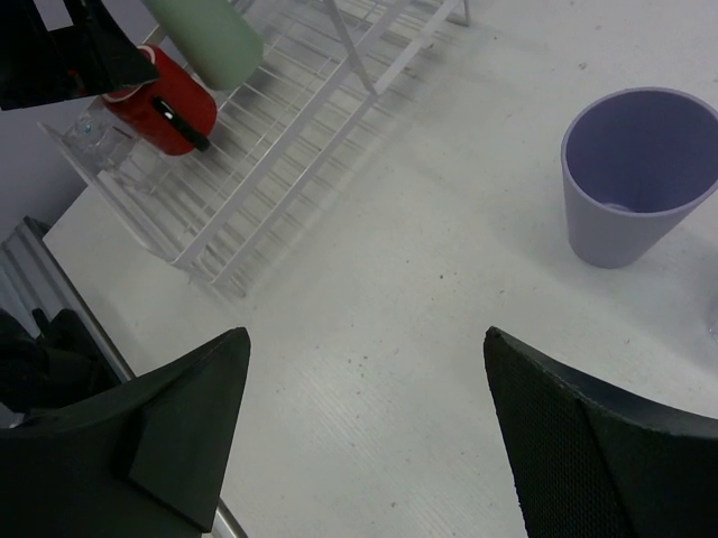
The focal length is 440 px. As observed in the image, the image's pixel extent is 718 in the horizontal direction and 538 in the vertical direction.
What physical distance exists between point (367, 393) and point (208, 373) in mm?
292

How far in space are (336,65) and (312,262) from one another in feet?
0.832

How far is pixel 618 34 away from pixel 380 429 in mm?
436

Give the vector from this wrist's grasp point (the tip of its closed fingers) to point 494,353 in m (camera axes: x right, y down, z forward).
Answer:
(0.041, 0.007, -0.010)

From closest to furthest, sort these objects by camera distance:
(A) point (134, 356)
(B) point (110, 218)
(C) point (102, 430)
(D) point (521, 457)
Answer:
(C) point (102, 430) → (D) point (521, 457) → (A) point (134, 356) → (B) point (110, 218)

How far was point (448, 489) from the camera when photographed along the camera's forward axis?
1.134 ft

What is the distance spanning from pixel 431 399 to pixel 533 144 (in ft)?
0.834

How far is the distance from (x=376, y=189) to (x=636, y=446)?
0.407 m

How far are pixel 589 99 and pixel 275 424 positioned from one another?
423mm

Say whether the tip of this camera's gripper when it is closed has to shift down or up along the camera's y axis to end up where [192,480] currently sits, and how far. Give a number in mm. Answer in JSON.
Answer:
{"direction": "down", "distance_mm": 30}

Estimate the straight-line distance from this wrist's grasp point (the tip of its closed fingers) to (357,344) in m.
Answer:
0.263

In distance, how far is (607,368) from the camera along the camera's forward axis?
1.102 feet

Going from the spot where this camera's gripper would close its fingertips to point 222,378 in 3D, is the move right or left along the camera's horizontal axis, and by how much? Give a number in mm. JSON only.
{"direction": "left", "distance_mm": 40}

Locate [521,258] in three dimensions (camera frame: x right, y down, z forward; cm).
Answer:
(13.3, -1.5, 38.4)

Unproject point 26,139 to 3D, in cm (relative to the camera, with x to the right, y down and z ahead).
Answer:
(-45.2, -18.1, 57.6)

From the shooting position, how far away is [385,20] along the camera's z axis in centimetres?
38.6

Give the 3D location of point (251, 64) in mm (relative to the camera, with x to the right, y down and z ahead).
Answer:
(-133, -242, 501)

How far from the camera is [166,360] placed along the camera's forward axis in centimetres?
47.4

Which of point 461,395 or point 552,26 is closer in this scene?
point 461,395

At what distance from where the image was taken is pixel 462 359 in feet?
1.225

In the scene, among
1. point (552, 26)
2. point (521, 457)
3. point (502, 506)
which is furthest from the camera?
point (552, 26)

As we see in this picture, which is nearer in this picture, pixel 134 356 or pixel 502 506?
pixel 502 506

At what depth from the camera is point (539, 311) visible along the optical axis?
0.366 metres

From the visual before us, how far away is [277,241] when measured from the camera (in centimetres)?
47.4

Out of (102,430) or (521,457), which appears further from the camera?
(521,457)

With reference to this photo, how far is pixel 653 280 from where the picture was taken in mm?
345

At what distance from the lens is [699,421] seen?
0.070 m
